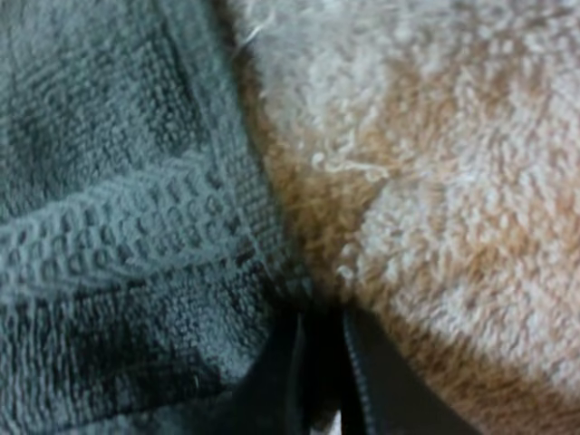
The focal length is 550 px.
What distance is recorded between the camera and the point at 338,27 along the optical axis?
11.3 cm

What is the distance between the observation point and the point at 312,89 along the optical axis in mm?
114

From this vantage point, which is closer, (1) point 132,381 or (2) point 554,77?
(2) point 554,77

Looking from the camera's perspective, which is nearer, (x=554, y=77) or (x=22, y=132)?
(x=554, y=77)

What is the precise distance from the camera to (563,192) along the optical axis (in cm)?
10.7

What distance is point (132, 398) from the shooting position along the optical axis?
5.34 inches

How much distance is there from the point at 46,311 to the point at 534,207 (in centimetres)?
11.4

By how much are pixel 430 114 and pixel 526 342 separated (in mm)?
49

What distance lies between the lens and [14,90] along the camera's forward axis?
13.5 cm

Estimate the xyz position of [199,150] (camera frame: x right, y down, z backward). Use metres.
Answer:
(-0.022, -0.017, -0.124)

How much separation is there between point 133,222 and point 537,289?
0.09 metres

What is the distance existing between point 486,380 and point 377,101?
0.199ft

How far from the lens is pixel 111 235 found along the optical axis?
0.13m

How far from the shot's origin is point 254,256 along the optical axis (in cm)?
12.1

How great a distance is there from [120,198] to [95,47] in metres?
0.04

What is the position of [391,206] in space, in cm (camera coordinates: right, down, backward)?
(1.9, -0.4, -11.3)

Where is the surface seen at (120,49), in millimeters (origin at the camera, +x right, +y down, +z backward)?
(-40, -40, -126)

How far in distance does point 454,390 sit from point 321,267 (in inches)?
1.45

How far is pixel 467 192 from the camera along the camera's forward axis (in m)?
0.11

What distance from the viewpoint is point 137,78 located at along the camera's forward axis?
0.414 ft
